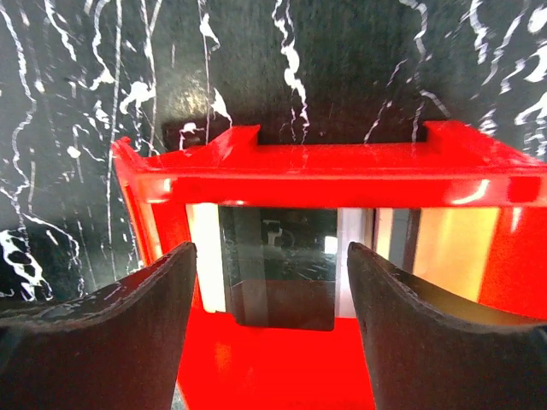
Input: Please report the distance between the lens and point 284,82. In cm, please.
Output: About 15.6 centimetres.
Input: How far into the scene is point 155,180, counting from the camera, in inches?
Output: About 3.9 inches.
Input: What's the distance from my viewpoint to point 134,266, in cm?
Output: About 21.3 centimetres.
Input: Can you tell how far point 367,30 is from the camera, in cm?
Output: About 14.3 centimetres.
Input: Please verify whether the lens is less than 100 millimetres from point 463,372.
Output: Yes.
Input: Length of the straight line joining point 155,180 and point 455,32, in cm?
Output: About 13.4 centimetres.
